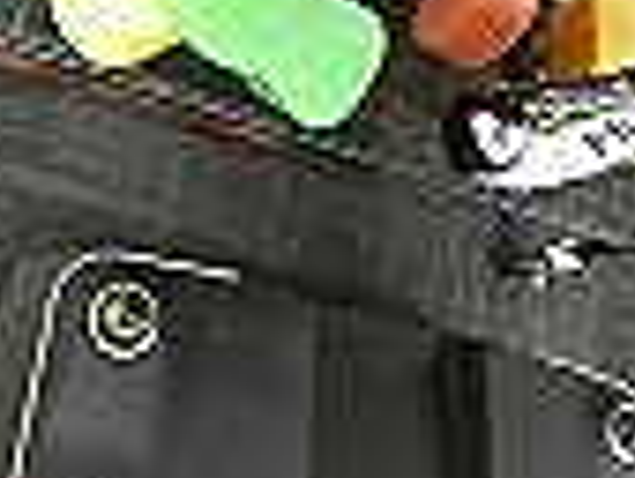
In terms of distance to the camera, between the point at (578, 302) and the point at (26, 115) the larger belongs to the point at (578, 302).
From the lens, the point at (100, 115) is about seventy-six centimetres away.
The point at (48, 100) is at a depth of seventy-three centimetres.
